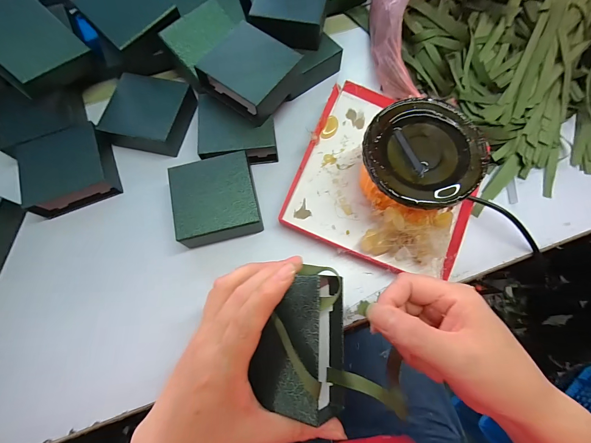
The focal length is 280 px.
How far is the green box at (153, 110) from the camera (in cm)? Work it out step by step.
Edges: (107, 105), (190, 122)
Actual span ≈ 11.0 cm
Span in pixels = sqrt((190 - 107)^2 + (122 - 105)^2) = 85 px
Distance from the camera = focal length * actual span / span in pixels = 280 * 11.0 / 85 = 36.2 cm
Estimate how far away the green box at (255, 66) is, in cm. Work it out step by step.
Edges: (212, 48), (288, 95)
Actual span ≈ 10.8 cm
Span in pixels = sqrt((288 - 212)^2 + (95 - 48)^2) = 89 px
Distance from the camera = focal length * actual span / span in pixels = 280 * 10.8 / 89 = 34.0 cm
